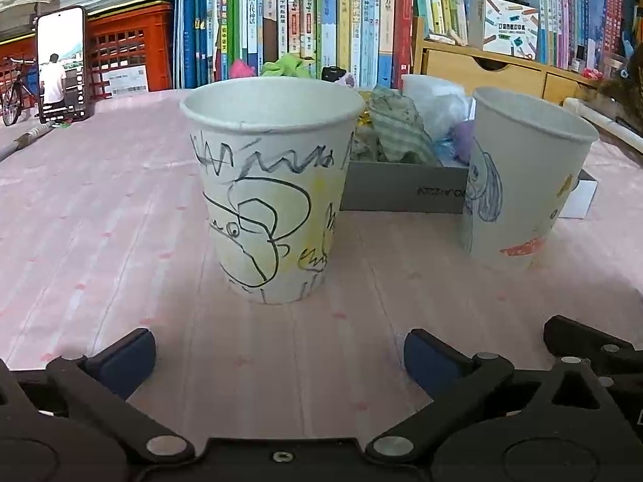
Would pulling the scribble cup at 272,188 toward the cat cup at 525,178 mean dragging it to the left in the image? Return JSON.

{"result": "no"}

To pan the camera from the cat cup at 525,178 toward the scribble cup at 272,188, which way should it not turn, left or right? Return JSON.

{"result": "right"}

